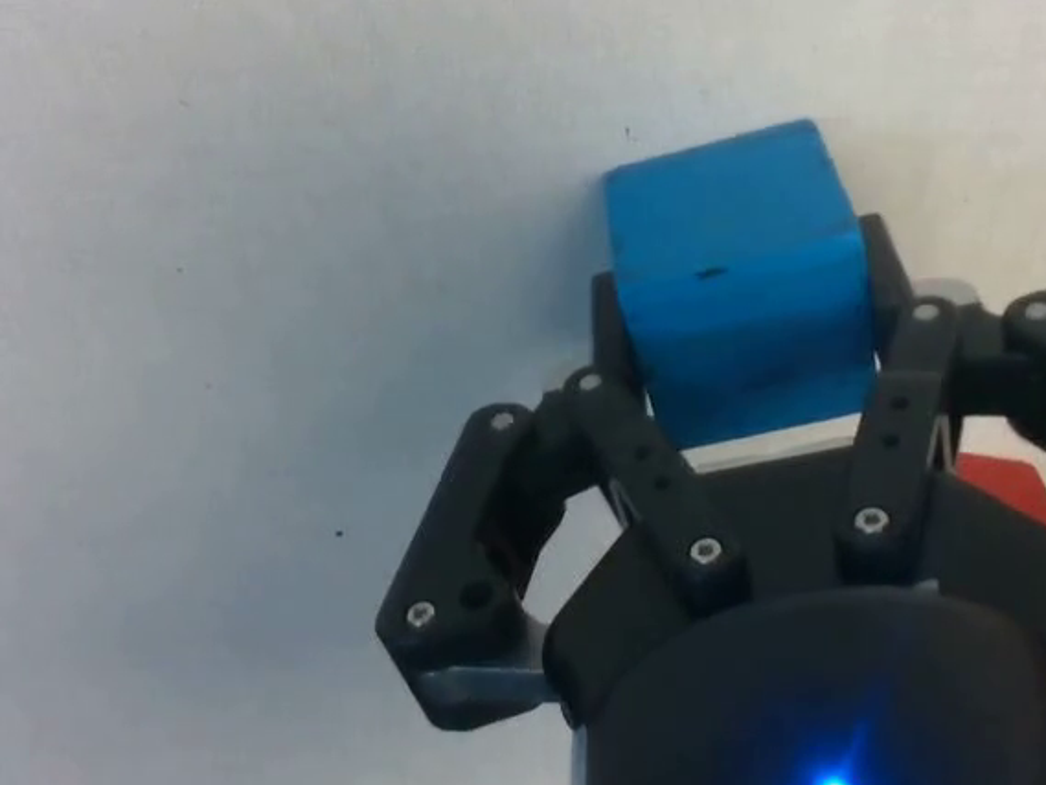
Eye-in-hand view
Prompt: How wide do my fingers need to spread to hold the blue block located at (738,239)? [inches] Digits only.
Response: 1.9

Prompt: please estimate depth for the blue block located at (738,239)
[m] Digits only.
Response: 0.228

